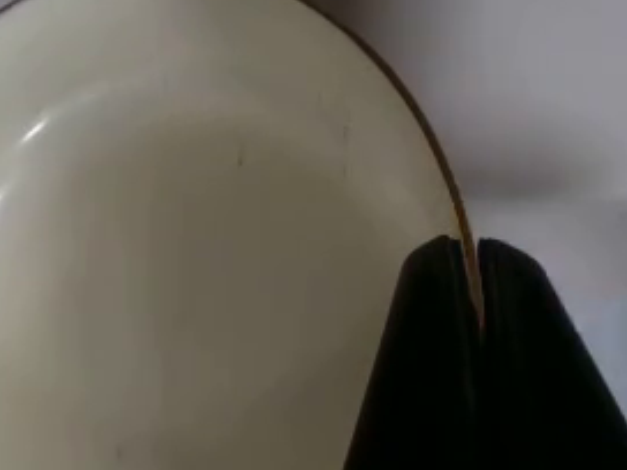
[INFO] estimated 3D distance, the small bowl at pixel (118, 309) to pixel (164, 247) (cm): 1.7
[INFO] estimated 3D distance, pixel (167, 40) to pixel (123, 443) (cm): 8.8
[INFO] estimated 3D distance, pixel (482, 162) to pixel (206, 111) (cm): 7.3
[INFO] estimated 3D distance, pixel (40, 289) to pixel (100, 286) (cm): 1.5
[INFO] the small bowl at pixel (118, 309) depth (cm): 17.4
